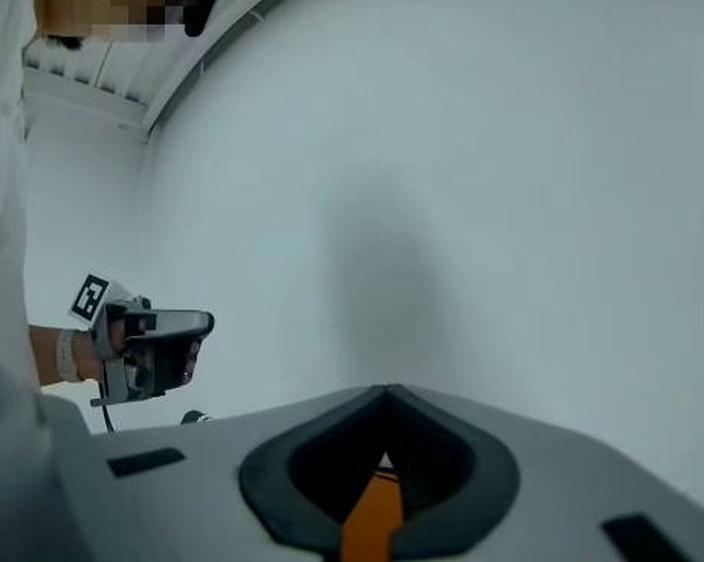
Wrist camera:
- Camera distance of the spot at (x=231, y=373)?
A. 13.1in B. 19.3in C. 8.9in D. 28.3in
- D
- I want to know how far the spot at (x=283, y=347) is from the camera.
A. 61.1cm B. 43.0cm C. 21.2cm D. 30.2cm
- A
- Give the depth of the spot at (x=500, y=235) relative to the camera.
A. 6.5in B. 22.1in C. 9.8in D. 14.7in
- D
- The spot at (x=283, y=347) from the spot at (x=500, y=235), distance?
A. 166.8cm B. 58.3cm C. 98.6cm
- B
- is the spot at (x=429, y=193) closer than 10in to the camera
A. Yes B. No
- B
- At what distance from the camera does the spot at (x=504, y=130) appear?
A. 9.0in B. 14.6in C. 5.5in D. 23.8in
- B
